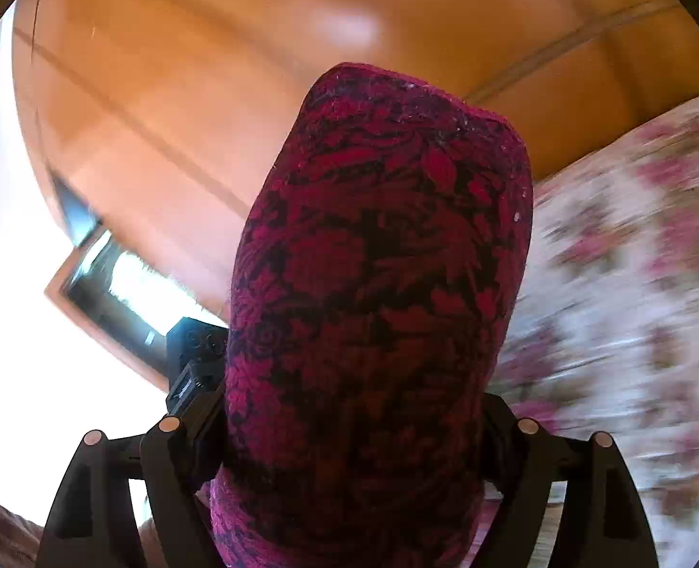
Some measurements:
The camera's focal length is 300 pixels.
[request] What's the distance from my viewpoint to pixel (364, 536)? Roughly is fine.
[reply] It's 6 cm away.
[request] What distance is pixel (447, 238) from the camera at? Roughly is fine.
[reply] The camera is 8 cm from pixel (447, 238).
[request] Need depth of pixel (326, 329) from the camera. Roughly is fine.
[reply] 7 cm.
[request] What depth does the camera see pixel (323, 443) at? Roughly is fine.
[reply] Depth: 7 cm.
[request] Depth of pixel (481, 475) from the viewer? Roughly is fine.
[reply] Approximately 8 cm.
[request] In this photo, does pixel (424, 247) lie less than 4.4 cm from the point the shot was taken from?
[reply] no
